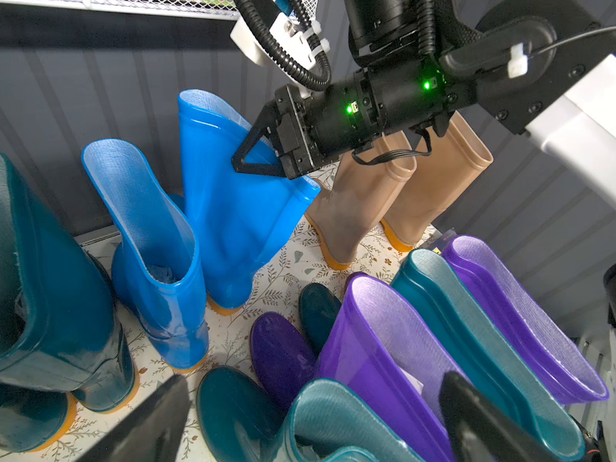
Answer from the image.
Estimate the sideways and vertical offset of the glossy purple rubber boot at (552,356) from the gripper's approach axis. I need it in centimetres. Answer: right 19.5 / down 9.1
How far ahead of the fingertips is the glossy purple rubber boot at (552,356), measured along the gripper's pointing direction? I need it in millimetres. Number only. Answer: 87
